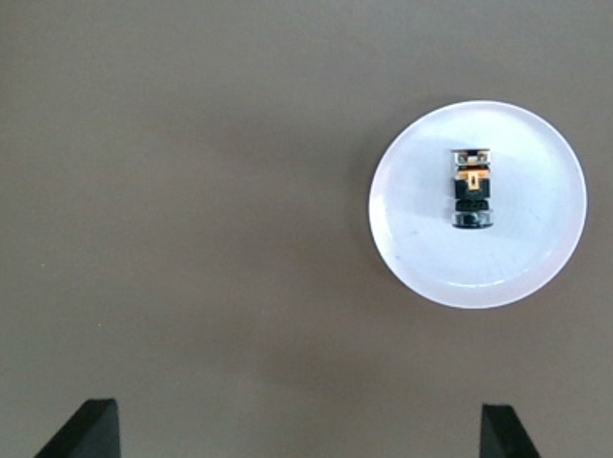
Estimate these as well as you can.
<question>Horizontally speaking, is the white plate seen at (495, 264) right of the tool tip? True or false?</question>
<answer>True</answer>
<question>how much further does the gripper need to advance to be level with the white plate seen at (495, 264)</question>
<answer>38.8cm in the pointing direction.</answer>
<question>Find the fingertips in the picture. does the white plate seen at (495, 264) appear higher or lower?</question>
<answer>The white plate seen at (495, 264) is higher in the picture.</answer>
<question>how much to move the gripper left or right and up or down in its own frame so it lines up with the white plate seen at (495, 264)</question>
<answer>Move the gripper 15.0cm right and 4.9cm down.</answer>
